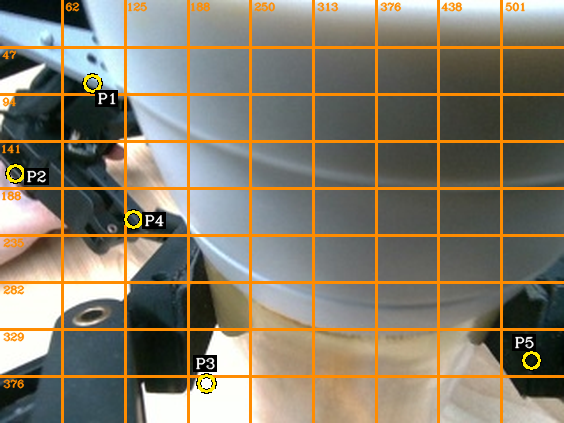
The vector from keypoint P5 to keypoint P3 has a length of 16.7cm.
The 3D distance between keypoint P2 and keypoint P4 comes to 7.2cm.
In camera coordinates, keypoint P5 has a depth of 6.8cm.
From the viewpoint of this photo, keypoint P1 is 19.6cm away.
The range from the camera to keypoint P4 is 21.3cm.
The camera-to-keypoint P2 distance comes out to 22.2cm.
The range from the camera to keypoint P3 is 19.9cm.
